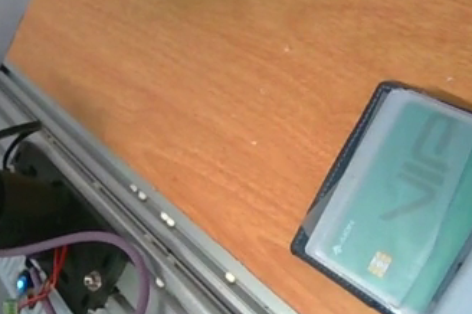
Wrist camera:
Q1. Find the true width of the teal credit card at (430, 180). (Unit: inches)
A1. Probably around 2.2 inches.

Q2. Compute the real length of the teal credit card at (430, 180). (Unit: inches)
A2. Approximately 3.5 inches.

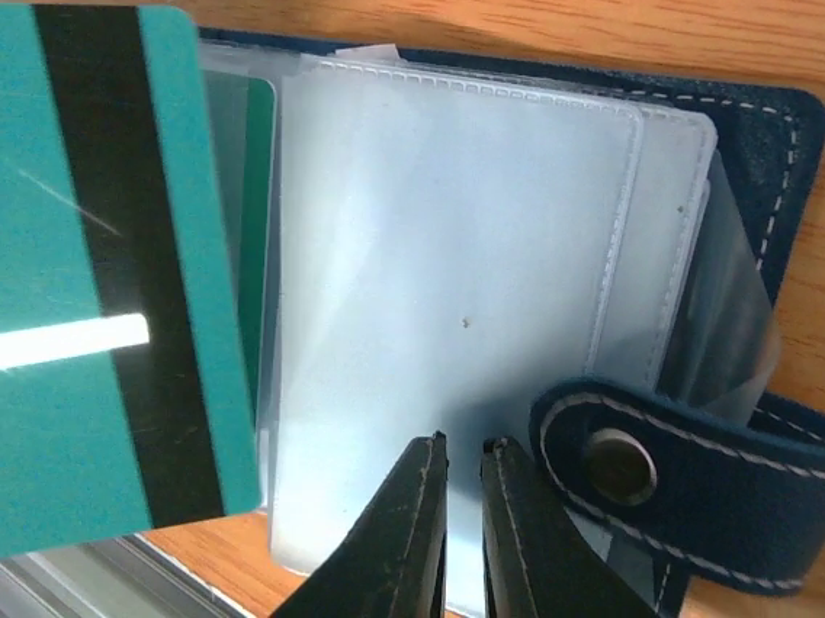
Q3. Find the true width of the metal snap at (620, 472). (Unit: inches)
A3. Probably around 0.4 inches.

